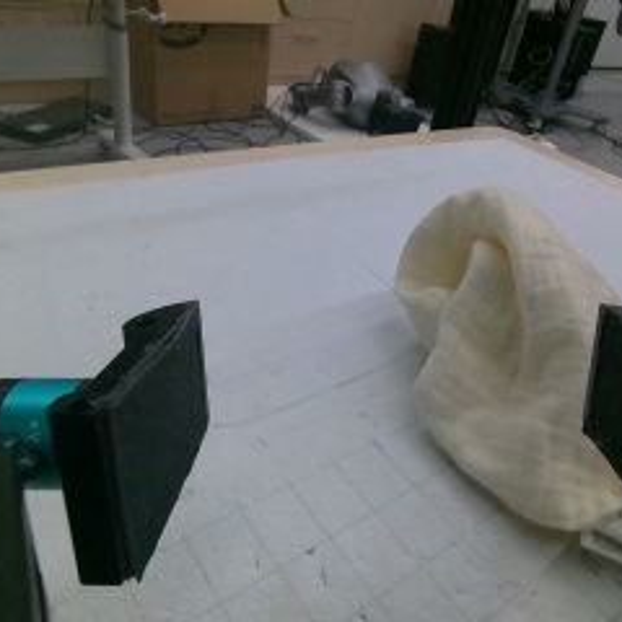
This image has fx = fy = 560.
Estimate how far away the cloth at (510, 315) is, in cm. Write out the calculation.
Real span ~ 13.8 cm
Endpoints: (487, 189), (548, 525)
Apparent span = sqrt((548 - 487)**2 + (525 - 189)**2) = 341 px
Depth = focal length * real span / apparent span = 560 * 13.8 / 341 = 22.7 cm
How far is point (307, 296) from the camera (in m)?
0.30
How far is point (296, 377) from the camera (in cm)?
24.9
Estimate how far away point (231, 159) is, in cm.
44.5
